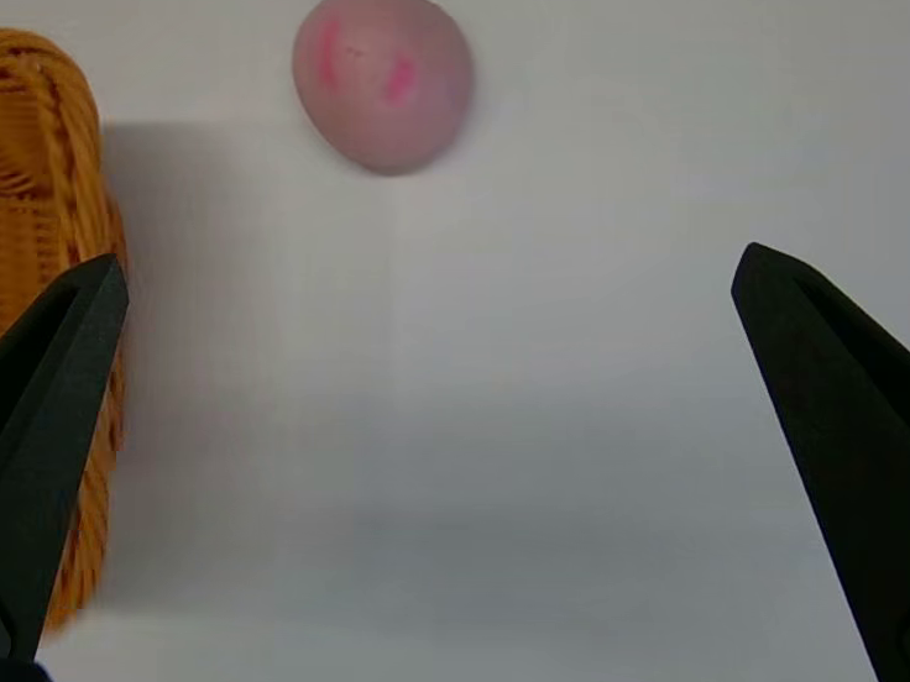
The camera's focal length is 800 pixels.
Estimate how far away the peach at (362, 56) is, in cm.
30.4
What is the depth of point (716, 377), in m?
0.31
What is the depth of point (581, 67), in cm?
31.8
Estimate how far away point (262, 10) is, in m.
0.34
